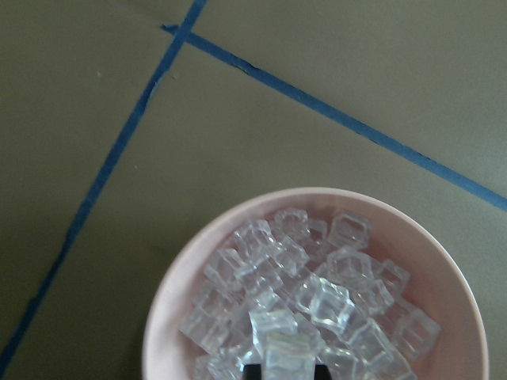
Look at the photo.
**Edge to edge, how wide is the ice near 351,229 in centimetres?**
2.7 cm, roughly.

